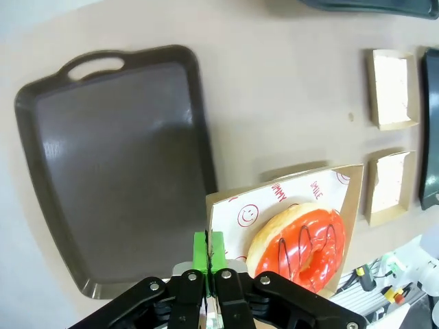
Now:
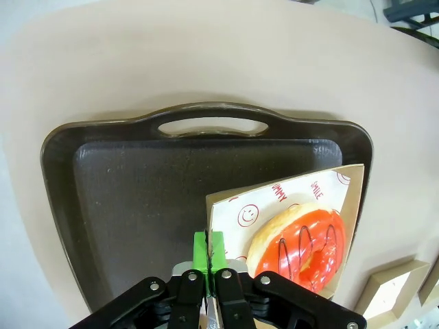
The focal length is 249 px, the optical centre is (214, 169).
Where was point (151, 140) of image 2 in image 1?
[69, 85]
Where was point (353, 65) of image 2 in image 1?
[184, 13]
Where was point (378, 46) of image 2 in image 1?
out of view
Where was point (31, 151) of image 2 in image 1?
[8, 110]
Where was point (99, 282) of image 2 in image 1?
[48, 195]
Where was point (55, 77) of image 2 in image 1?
[19, 65]
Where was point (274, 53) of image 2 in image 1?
[126, 23]
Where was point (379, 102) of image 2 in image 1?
[213, 30]
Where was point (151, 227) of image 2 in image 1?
[72, 141]
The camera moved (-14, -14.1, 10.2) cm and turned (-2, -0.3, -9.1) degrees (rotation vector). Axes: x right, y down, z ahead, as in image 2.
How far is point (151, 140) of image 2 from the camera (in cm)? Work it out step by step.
Match in image 1: (69, 85)
Lens distortion: too large to triangulate
Estimated depth ≈ 19.9 cm
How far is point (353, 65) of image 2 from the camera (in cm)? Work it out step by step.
Match in image 1: (184, 13)
Lens distortion: too large to triangulate
Estimated depth ≈ 20.0 cm
